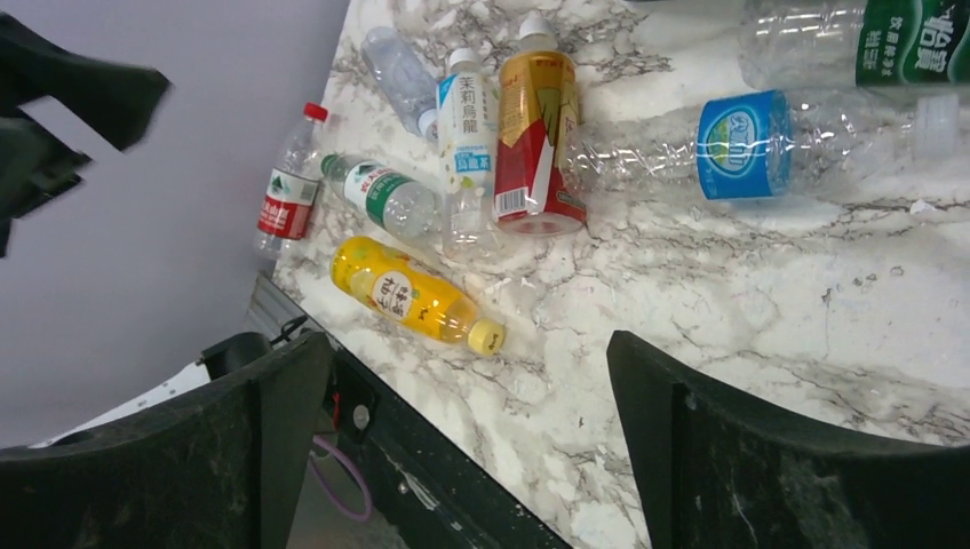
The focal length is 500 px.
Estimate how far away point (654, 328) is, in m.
0.366
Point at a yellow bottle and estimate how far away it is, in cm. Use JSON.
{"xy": [379, 275], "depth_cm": 49.7}
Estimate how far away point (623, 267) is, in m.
0.388
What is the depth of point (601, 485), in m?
0.380
